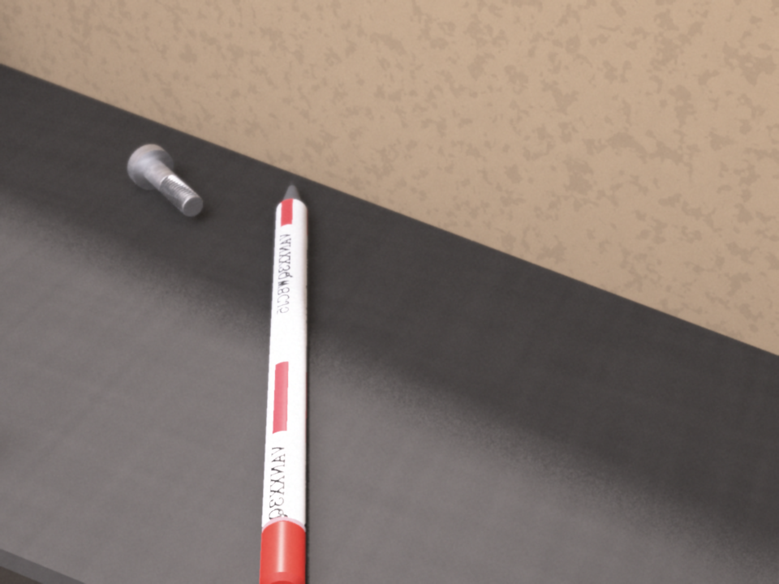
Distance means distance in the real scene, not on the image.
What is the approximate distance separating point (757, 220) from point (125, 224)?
0.491 ft

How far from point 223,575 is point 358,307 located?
0.075 meters

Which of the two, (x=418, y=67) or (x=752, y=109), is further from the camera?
(x=418, y=67)

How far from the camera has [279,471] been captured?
0.191 metres

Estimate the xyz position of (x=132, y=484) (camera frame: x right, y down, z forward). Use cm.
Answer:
(-4.8, 3.6, 19.8)

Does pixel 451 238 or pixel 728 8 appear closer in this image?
pixel 728 8

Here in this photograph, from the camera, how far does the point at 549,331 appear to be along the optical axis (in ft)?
0.759

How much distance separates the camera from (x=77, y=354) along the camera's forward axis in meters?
0.227

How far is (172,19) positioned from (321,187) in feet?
0.194

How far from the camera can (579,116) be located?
0.724 feet

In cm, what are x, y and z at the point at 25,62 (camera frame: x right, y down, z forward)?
(-11.2, -7.1, 32.6)

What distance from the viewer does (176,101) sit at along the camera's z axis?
294mm

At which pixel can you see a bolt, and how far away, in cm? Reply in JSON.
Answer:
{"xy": [161, 178], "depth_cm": 26.6}

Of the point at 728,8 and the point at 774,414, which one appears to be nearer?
the point at 728,8

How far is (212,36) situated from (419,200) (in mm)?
69

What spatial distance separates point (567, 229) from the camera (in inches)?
9.41

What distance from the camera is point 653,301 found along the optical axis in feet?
0.774

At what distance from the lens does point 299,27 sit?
9.95 inches
